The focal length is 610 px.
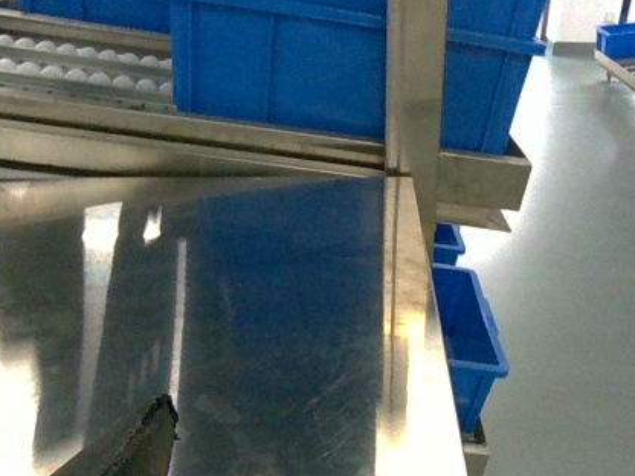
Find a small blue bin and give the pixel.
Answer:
(466, 339)

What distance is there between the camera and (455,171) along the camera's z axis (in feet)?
2.687

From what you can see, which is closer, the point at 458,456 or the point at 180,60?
the point at 458,456

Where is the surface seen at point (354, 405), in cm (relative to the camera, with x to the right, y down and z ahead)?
(2.5, 11.1, 40.1)

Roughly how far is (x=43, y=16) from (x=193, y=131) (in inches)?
25.06

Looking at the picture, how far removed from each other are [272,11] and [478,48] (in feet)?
0.846

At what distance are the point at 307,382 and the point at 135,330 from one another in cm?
15.1

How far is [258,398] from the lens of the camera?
41.0 cm

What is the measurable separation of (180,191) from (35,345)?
0.310 metres

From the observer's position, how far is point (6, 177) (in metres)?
0.803

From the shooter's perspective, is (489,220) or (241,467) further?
(489,220)

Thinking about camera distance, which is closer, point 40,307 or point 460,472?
point 460,472

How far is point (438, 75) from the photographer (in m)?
0.703

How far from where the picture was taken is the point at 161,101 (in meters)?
0.965

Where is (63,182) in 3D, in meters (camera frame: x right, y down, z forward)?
(-0.308, -0.066, 0.778)

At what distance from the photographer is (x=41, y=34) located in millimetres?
1208

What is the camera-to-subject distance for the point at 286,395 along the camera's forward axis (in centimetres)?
41.2

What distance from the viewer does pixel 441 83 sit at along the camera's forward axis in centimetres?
70.7
